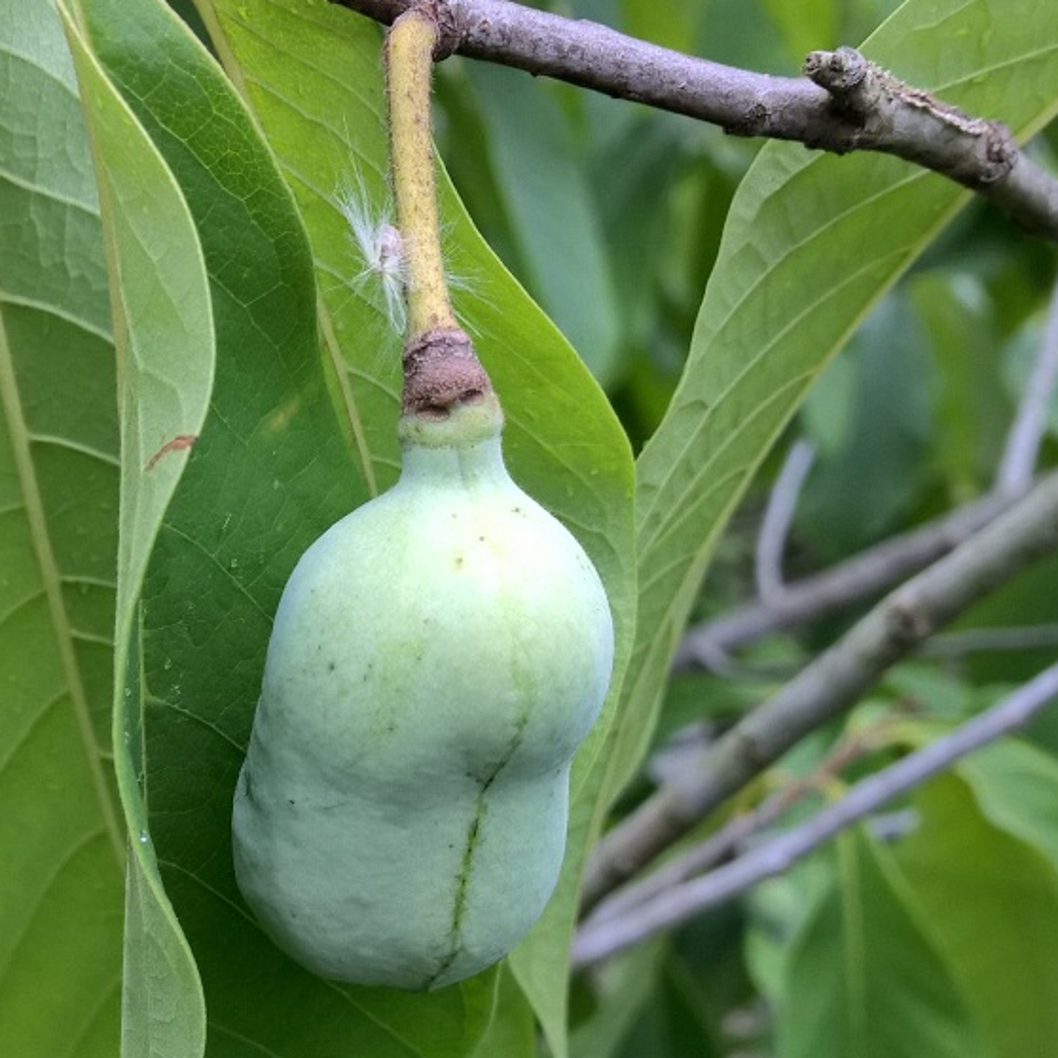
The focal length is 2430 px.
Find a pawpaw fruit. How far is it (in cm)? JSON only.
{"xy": [419, 708], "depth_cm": 25.7}
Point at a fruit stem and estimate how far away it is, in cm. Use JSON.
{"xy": [416, 169], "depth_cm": 26.0}
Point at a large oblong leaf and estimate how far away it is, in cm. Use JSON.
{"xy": [184, 766], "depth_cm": 29.7}
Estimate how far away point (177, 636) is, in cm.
29.0
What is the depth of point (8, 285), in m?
0.31
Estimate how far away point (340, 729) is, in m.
0.26
